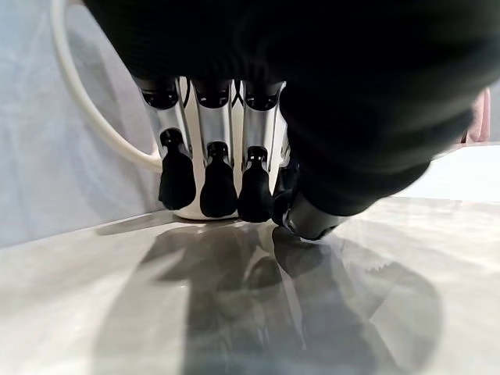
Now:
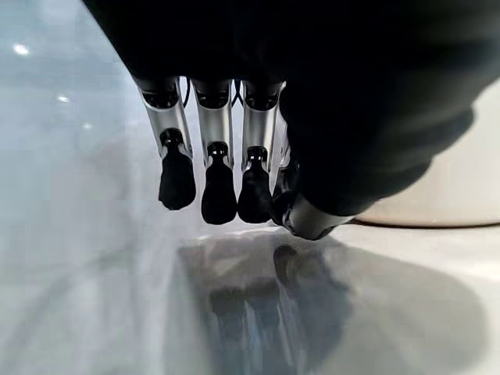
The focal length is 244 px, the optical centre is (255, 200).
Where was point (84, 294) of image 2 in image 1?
out of view
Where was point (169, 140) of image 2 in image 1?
on the gripper
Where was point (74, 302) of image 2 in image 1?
out of view
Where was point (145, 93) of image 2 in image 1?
on the gripper
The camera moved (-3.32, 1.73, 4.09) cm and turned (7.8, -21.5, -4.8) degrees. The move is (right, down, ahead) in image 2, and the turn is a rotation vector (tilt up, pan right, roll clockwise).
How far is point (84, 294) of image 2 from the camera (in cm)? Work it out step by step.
Match in image 1: out of view, so can't triangulate
Depth ≈ 13.1 cm
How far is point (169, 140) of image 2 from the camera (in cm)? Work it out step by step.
Match in image 1: it moves with the camera, so can't triangulate
Depth ≈ 12.5 cm
